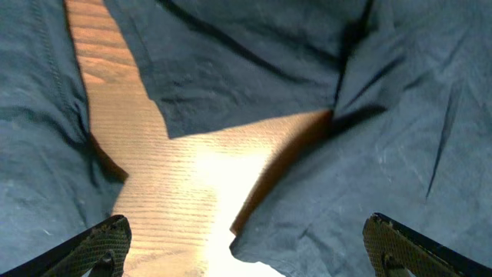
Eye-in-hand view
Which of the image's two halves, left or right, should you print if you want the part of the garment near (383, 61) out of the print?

left

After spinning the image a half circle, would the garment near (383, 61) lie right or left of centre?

left

